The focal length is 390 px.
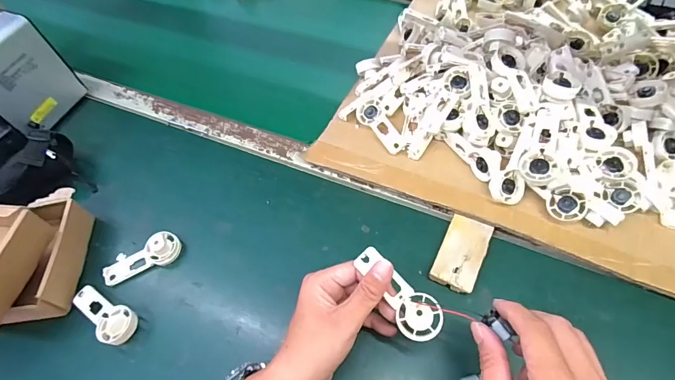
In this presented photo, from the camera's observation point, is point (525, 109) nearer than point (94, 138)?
Yes

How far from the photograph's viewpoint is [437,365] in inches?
15.56

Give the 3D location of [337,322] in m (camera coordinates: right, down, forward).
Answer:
(0.000, 0.111, 0.323)

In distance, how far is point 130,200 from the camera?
0.544 metres

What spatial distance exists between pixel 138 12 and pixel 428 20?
58.3 cm

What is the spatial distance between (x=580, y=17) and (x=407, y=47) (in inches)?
11.19

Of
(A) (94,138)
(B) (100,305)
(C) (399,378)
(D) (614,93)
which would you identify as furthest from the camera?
(A) (94,138)

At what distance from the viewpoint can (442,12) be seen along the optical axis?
0.660 m

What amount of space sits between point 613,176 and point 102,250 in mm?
619

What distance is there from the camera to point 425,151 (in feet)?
1.695

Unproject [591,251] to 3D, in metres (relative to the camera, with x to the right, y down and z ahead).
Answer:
(0.280, 0.067, 0.426)

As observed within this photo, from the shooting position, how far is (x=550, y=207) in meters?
0.443

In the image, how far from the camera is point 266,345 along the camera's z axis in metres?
0.420

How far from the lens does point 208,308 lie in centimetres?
45.3

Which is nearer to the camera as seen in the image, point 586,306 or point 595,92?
point 586,306

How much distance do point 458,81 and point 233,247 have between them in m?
0.353

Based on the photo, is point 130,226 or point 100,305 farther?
point 130,226

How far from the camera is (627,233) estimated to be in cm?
43.7

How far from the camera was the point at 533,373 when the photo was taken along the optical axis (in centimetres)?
25.1

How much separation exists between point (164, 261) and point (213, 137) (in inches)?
8.05

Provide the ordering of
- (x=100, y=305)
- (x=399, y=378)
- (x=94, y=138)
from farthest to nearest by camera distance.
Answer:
(x=94, y=138) > (x=100, y=305) > (x=399, y=378)

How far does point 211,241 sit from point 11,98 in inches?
14.42

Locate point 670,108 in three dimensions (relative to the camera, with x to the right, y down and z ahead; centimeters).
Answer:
(41.9, -10.2, 48.7)
